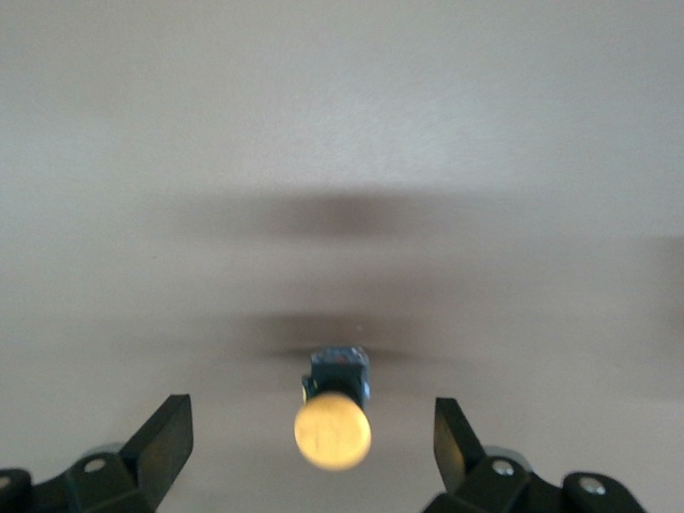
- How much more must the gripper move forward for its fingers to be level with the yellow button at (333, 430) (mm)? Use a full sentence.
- The approach depth from the fingertips to the yellow button at (333, 430) is about 41 millimetres.
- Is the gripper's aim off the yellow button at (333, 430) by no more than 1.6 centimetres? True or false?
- false
